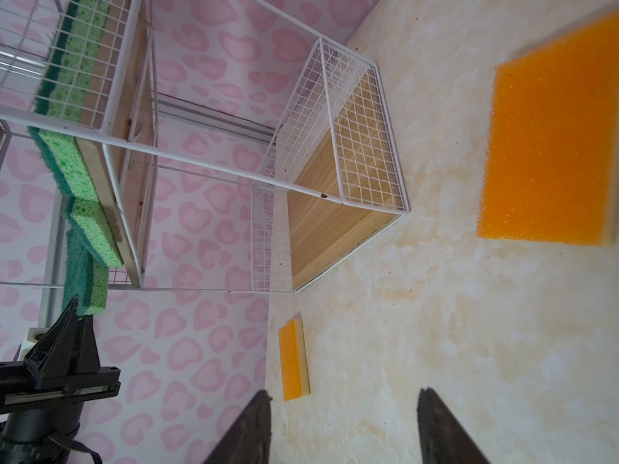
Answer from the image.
Judging by the photo, is the orange sponge at pixel (x=562, y=91) more to the left or more to the right than the green sponge at pixel (x=87, y=274)? Right.
Which way, closer to the camera or farther from it, must the orange sponge at pixel (x=562, y=91) be carried to arrive at the green sponge at pixel (x=87, y=274)? Farther.
Which way does the green sponge at pixel (x=87, y=274) have to go in the picture to reach the orange sponge at pixel (x=562, y=91)? Up or down? Up.
